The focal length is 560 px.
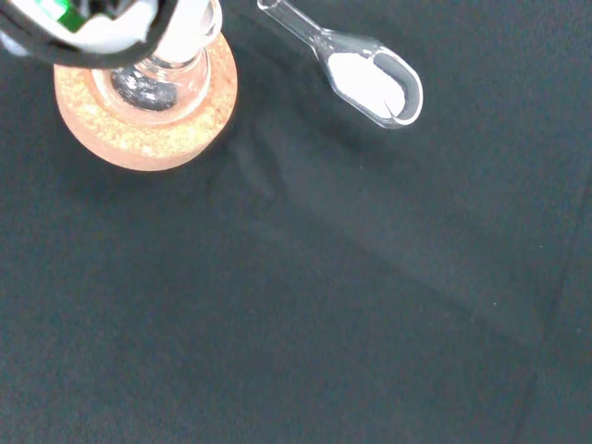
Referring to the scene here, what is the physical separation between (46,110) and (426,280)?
217mm

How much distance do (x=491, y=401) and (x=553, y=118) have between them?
0.191 meters

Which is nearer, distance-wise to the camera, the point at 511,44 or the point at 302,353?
the point at 302,353

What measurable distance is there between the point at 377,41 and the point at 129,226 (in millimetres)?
164

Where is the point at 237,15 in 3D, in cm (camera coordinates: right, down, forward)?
(-3.3, -11.0, 30.2)

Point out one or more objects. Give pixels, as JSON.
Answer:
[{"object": "cork ring", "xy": [147, 115]}]

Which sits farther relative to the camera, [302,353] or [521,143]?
[521,143]

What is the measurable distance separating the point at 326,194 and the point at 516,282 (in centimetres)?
13.8

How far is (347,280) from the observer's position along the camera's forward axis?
1.005ft

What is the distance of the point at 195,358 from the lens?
0.884 ft

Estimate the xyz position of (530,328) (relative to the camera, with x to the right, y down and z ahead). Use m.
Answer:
(0.143, 0.065, 0.351)

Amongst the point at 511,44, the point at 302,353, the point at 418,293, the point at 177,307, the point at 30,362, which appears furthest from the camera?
the point at 511,44

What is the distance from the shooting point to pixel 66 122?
254 millimetres

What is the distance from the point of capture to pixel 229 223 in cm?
28.5

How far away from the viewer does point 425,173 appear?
13.22 inches

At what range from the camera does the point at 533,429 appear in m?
0.342

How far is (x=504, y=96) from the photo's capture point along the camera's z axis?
14.49 inches

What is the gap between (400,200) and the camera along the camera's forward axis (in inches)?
12.87
